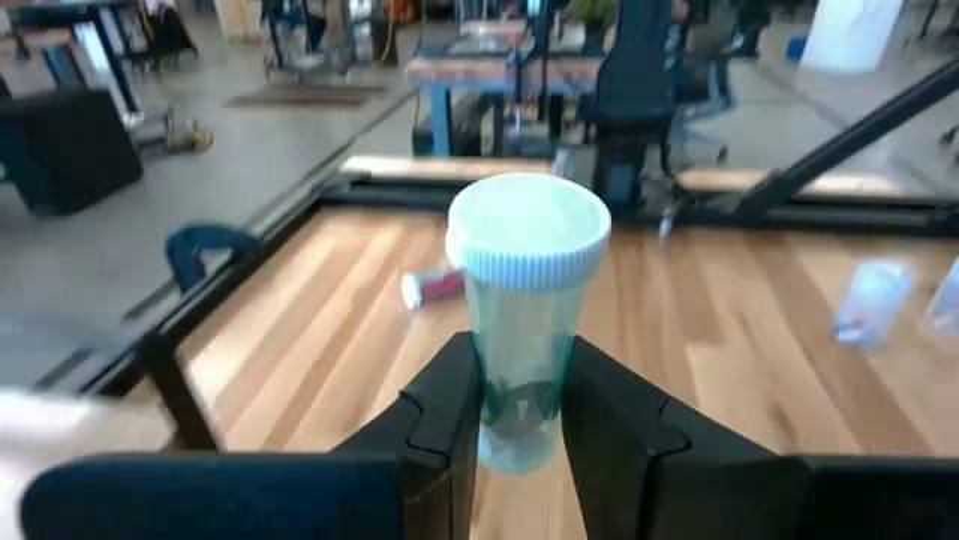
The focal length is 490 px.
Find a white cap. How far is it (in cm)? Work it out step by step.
Pixel: (531, 222)
Endpoints: (450, 216), (606, 247)
Size in pixels = √((606 − 450)² + (247 − 216)²) = 159 px
Actual size ≈ 2.4 cm
Distance = focal length × actual size / size in pixels = 490 × 2.4 / 159 = 7.4 cm
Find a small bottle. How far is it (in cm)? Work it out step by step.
Pixel: (880, 287)
Endpoints: (851, 346), (892, 262)
Size in pixels = √((892 − 851)² + (346 − 262)²) = 93 px
Actual size ≈ 6.9 cm
Distance = focal length × actual size / size in pixels = 490 × 6.9 / 93 = 36.4 cm
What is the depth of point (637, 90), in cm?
48.2
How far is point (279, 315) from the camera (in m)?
0.431
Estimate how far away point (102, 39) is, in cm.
337.4
